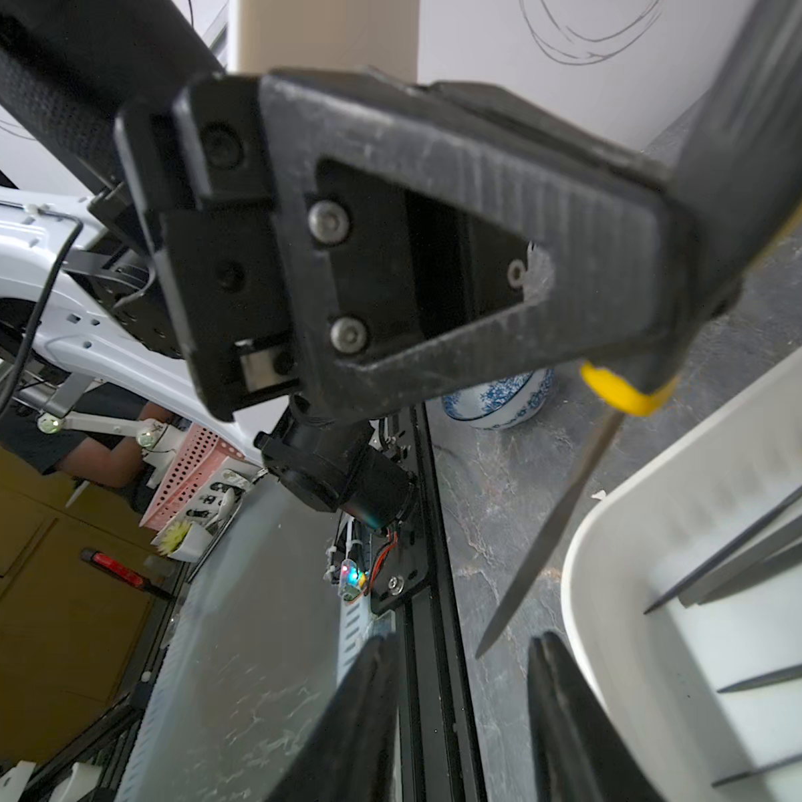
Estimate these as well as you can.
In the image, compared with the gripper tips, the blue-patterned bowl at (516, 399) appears higher.
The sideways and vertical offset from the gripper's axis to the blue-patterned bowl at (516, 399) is 1.6 inches right and 2.8 inches down.
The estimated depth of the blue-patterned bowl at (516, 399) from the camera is 14.0 inches.
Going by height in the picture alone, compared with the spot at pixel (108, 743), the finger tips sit higher.
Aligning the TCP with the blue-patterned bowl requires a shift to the right.
